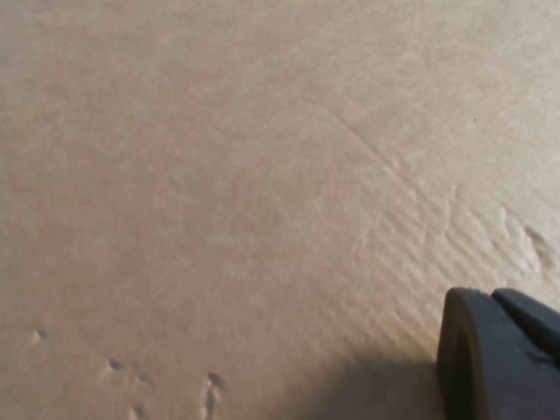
Prompt: How do point (402, 80) and point (135, 134) compare, which is closer to the camera? Answer in JSON.
Response: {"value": "point (135, 134)"}

Prompt: the depth at point (285, 125) in cm? Answer in JSON.
Response: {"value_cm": 15.7}

Prompt: Looking at this photo, what's the depth of point (198, 198) in cm? Answer in JSON.
Response: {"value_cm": 14.0}

